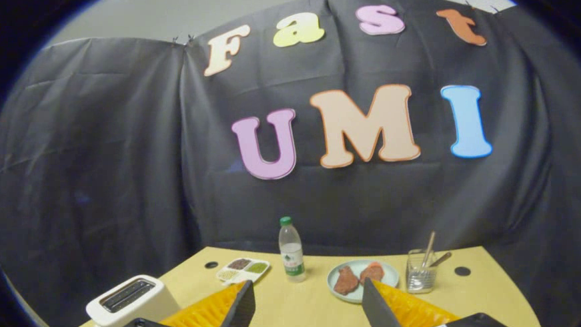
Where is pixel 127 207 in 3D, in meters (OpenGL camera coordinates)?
(-0.785, -0.189, -0.814)

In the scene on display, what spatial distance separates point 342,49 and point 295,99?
0.32 meters

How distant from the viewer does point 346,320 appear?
35.6cm

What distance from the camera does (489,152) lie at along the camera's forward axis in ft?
1.81

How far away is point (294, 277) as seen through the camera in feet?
1.84

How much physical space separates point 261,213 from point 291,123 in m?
0.46

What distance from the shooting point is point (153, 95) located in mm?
1051

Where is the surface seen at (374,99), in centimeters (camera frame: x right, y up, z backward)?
(29.1, 27.7, -72.0)

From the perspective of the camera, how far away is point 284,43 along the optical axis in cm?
87.6

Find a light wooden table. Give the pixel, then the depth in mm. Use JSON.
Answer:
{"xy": [312, 325], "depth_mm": 357}

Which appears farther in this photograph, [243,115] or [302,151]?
[243,115]

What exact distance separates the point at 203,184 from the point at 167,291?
771 millimetres

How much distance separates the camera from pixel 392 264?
1.875 ft

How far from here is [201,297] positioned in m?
0.48

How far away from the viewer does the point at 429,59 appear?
2.065 feet

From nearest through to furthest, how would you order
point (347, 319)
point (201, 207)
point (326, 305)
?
point (347, 319) < point (326, 305) < point (201, 207)

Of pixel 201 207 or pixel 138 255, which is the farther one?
pixel 201 207

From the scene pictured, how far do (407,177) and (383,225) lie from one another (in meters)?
0.23
